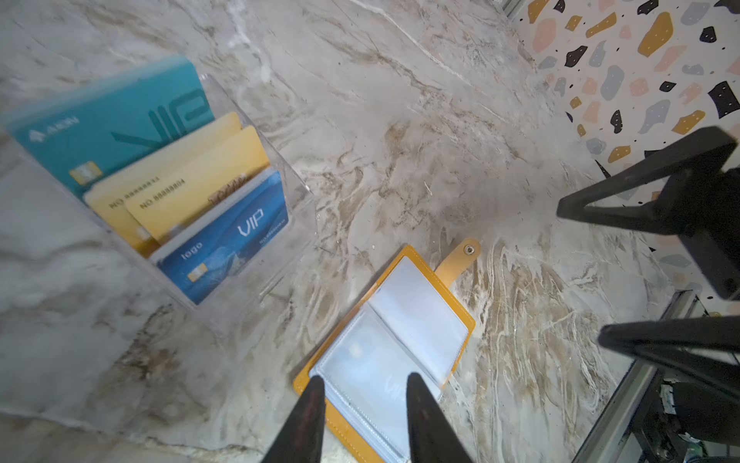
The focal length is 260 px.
- in-plane offset from the tool axis to the beige-gold credit card @ (165,208) (centimeters; positive means right and down): [-11, -4]
- fingertip-to-yellow card holder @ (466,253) distance (centimeters): 21
- the blue credit card @ (219,249) lateral displacement from the jaws (centimeters; use signs: + is right): -9
